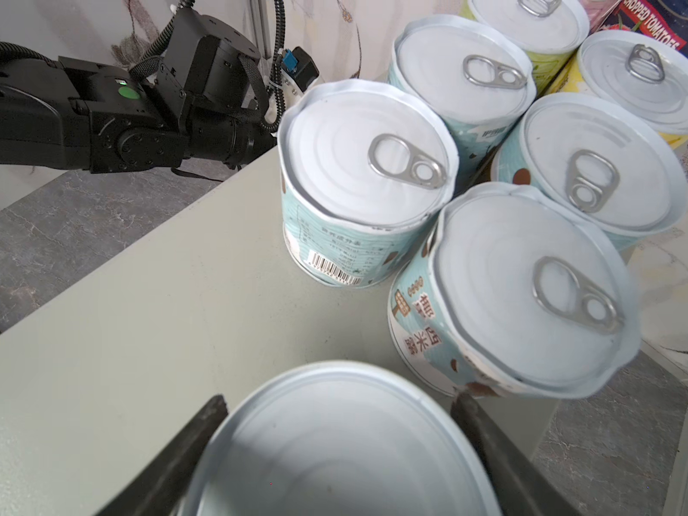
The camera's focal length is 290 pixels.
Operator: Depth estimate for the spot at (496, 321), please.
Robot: 98 mm or so.
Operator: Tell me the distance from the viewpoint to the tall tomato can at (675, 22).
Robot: 163 mm or so.
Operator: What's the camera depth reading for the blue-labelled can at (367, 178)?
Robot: The camera is 113 mm from the blue-labelled can at (367, 178).
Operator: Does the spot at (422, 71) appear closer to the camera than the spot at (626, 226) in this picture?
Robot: No
